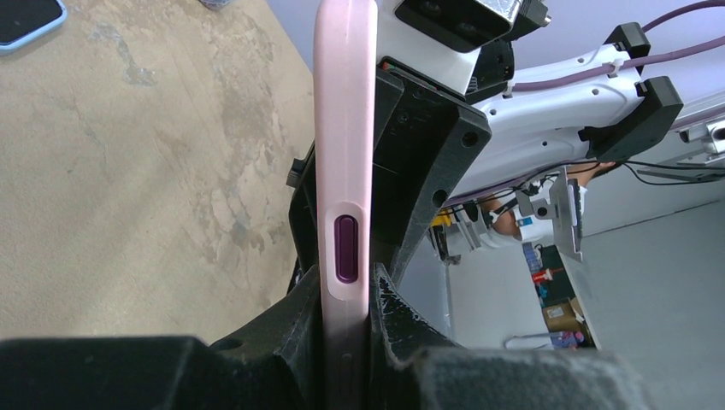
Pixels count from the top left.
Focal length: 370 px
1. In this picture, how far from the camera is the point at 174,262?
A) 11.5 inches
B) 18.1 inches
A
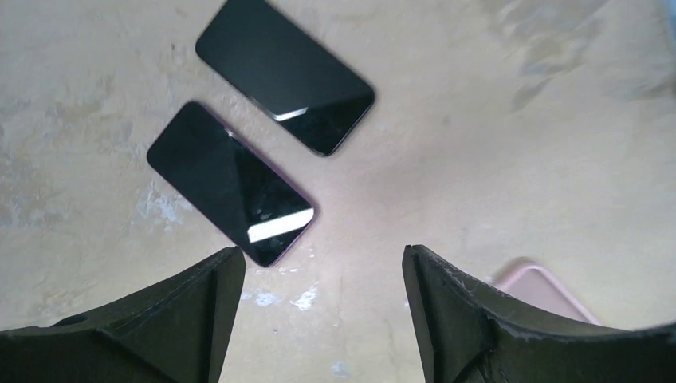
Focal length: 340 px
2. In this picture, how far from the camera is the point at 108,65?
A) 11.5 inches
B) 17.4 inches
A
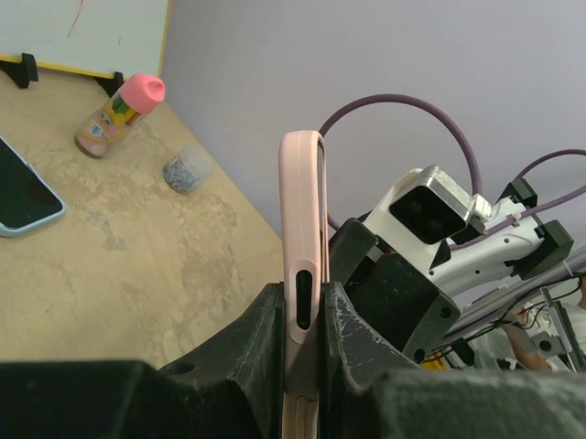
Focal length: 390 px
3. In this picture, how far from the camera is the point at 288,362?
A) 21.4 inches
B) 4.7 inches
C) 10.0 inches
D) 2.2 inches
B
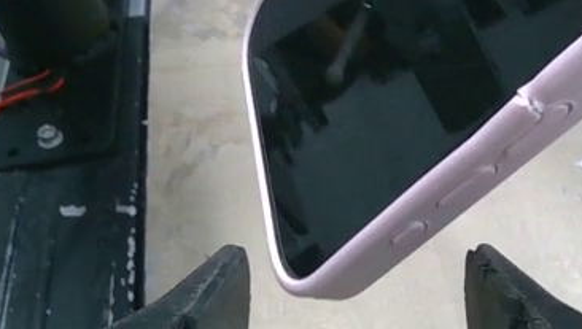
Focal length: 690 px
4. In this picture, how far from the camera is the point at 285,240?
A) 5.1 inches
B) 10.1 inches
A
